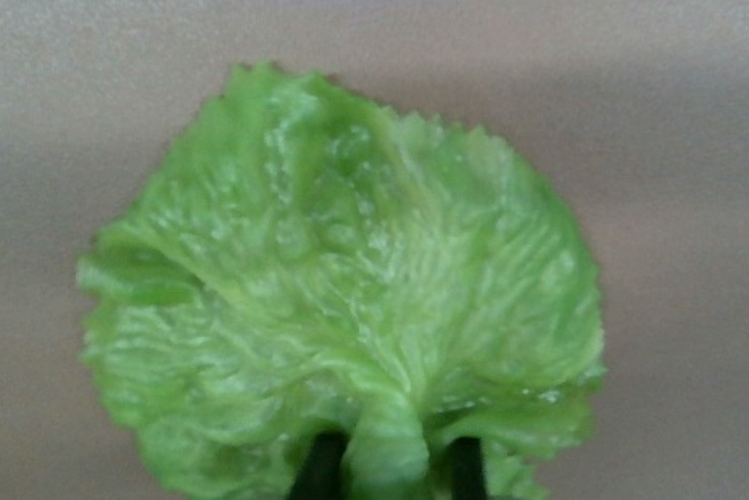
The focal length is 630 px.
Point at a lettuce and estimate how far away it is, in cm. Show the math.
Pixel: (331, 260)
Endpoints: (159, 169), (532, 477)
Size in pixels = sqrt((532 - 159)^2 + (477 - 169)^2) = 484 px
Actual size ≈ 10.6 cm
Distance from the camera = focal length * actual size / size in pixels = 630 * 10.6 / 484 = 13.8 cm
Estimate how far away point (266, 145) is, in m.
0.124
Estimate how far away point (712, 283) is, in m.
0.152
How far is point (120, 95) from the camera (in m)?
0.130
